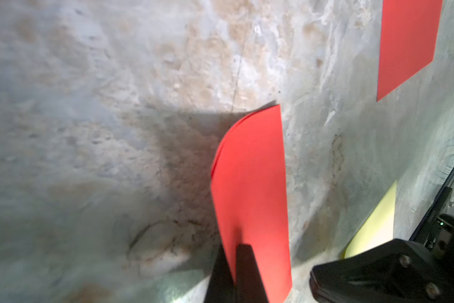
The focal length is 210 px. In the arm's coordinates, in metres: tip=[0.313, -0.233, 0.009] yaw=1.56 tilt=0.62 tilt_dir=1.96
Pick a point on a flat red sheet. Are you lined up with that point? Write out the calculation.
Flat red sheet: pixel (408, 21)
Where the gripper would land if it went straight down: (228, 247)
Offset right in the image ≈ 0.165 m
Offset up in the image ≈ 0.116 m
Image right, in the arm's axes = (cos(yaw), sin(yaw)) = (cos(1.56), sin(1.56)) = (0.011, 1.000)
Image up, in the arm's axes = (-sin(yaw), cos(yaw)) = (-1.000, 0.011)
Move = offset right × image right + offset up × image up = 0.165 × (0.011, 1.000) + 0.116 × (-1.000, 0.011) = (-0.114, 0.166) m
Goal = tip + move = (0.313, -0.233) + (-0.114, 0.166) = (0.199, -0.067) m
Length of the move = √((-0.114)² + 0.166²) = 0.201 m
Lined up (within 0.02 m)? 0.201 ≥ 0.02, so no
